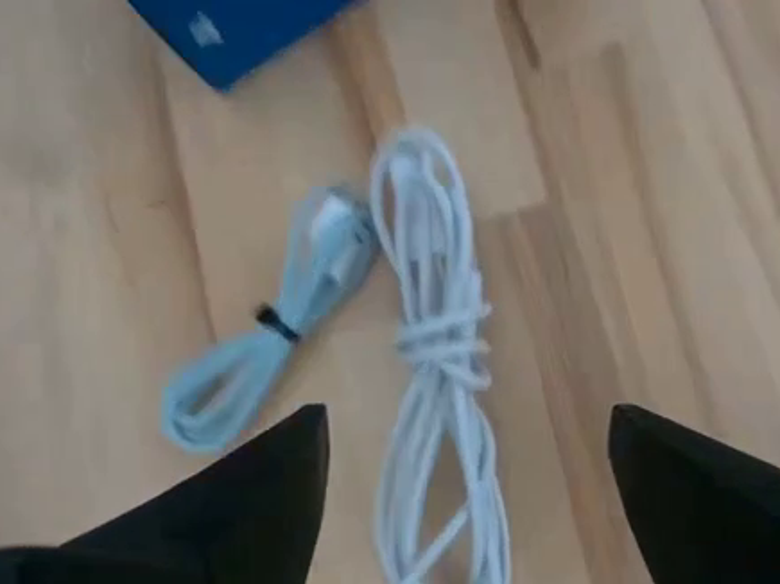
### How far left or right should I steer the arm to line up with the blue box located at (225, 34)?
Looks like 8.0 cm to the left.

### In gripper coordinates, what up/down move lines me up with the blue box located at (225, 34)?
Shift 8.0 cm up.

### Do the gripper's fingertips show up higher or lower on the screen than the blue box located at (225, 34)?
In the picture, the gripper's fingertips appear lower than the blue box located at (225, 34).

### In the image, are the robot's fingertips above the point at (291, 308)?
No.

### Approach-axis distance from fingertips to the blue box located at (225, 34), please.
The blue box located at (225, 34): 13.5 cm.

